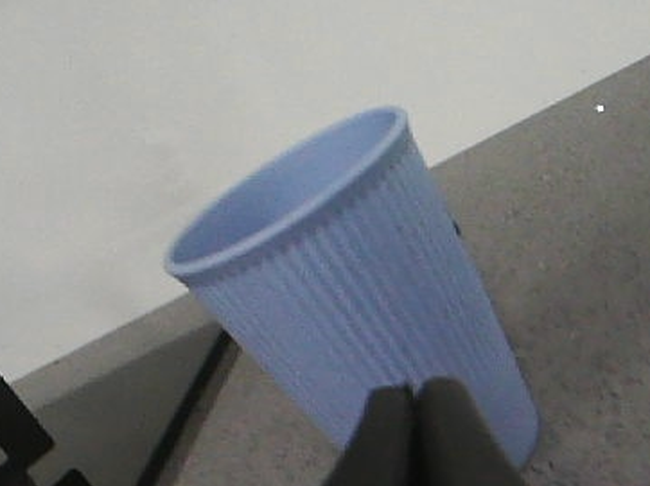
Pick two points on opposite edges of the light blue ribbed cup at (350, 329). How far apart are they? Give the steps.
Real span ≈ 6.6 cm
Edge pixels: (264, 369), (476, 272)
Span in the image = sqrt((476 - 264)^2 + (369 - 272)^2) = 233 px
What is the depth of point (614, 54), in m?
0.541
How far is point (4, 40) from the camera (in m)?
0.578
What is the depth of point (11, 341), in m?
0.664
